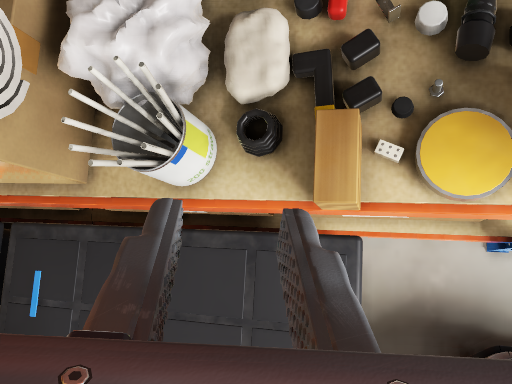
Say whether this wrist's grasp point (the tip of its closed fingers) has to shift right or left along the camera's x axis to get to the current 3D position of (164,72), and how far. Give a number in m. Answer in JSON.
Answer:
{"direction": "left", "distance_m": 0.102}

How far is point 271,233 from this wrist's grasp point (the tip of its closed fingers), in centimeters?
77.7

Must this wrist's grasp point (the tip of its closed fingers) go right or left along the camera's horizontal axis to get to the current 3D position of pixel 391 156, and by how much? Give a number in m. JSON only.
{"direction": "right", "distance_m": 0.178}

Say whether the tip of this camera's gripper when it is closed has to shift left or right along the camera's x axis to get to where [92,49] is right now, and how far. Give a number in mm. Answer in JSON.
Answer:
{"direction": "left", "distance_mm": 176}

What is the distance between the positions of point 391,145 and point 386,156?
0.015 m

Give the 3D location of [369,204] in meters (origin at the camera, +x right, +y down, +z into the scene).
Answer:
(0.146, 0.016, 0.564)

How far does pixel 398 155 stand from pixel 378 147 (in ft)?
0.086

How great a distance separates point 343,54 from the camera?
57.0 cm

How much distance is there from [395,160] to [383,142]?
0.027 meters

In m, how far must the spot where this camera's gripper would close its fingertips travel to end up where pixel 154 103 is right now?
0.420

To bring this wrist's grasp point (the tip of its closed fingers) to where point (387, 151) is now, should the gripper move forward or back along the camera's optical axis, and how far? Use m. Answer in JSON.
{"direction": "forward", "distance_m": 0.385}

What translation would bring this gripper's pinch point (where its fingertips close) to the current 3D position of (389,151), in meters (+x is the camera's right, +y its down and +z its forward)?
(0.176, -0.064, 0.385)

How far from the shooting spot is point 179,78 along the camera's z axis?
55.6cm

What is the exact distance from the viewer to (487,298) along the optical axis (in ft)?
3.656

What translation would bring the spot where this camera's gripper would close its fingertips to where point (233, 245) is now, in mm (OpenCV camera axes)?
(-39, 103, 787)

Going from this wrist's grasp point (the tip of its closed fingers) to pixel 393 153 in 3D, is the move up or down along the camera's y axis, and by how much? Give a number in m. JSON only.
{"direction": "up", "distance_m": 0.061}

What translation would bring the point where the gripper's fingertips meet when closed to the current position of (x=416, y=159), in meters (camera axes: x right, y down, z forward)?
(0.204, -0.053, 0.369)

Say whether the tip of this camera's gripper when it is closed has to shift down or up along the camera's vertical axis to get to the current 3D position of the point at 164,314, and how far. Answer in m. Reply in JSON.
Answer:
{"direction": "down", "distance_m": 0.021}

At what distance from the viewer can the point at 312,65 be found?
582 millimetres

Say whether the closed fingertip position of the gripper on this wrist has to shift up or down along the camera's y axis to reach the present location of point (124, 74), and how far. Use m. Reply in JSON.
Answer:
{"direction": "up", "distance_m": 0.149}
